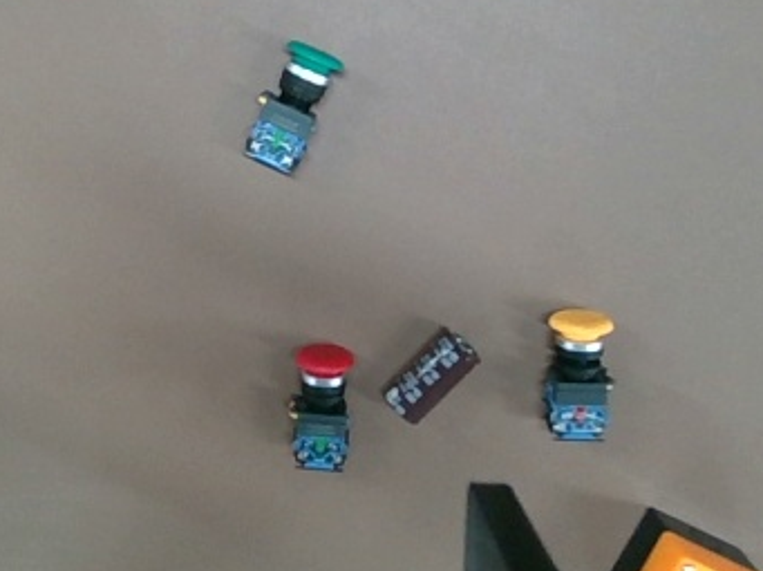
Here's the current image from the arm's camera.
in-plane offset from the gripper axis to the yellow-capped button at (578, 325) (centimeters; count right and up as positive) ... (+20.2, -6.9)
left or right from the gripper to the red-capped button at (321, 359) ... right
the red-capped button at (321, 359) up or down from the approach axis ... down
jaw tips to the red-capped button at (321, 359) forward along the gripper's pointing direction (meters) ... 0.388
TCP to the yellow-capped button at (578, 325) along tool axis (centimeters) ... 36.9
